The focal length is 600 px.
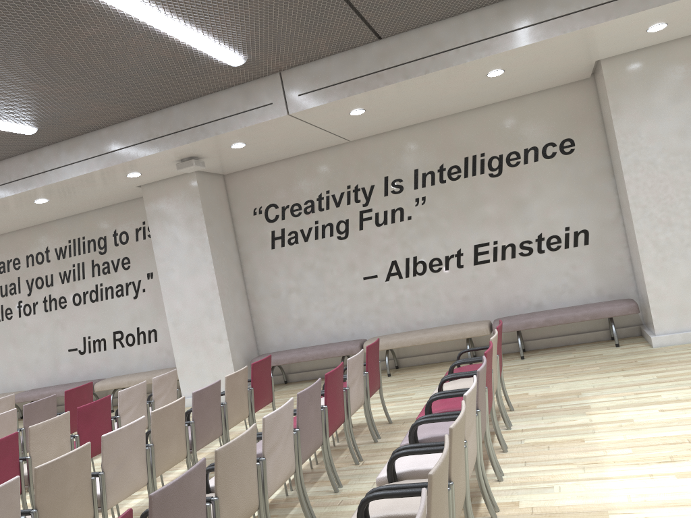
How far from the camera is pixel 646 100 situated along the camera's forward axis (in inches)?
278

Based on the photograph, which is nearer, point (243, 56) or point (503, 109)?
point (243, 56)

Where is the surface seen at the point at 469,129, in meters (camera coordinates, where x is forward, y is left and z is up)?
(8.55, -1.77, 1.86)

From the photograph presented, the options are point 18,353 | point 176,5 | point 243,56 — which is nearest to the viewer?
point 176,5

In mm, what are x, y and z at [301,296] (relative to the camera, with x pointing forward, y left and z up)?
(9511, 702, -586)

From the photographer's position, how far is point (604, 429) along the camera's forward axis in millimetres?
4773

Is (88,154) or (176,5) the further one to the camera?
(88,154)

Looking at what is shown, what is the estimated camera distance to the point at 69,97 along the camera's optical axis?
6.35 m

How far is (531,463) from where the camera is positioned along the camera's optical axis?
438 cm

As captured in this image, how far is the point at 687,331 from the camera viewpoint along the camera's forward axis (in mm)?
7068

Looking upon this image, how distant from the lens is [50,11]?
451 centimetres

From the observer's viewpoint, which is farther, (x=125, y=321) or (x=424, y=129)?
(x=125, y=321)

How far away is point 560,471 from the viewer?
4154mm

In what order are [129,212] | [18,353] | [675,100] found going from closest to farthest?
[675,100] → [129,212] → [18,353]

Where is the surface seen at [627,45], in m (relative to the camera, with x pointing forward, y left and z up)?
(6.75, -3.18, 2.42)

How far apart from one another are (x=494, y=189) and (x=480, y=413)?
5290mm

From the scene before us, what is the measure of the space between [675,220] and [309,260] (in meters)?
5.08

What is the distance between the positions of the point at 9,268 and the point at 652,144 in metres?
11.0

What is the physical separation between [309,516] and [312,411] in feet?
2.28

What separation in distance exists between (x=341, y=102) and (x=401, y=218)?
2593 mm

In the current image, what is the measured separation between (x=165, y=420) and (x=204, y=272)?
459 cm

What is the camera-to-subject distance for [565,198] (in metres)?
8.21

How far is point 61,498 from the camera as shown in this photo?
3.65 metres
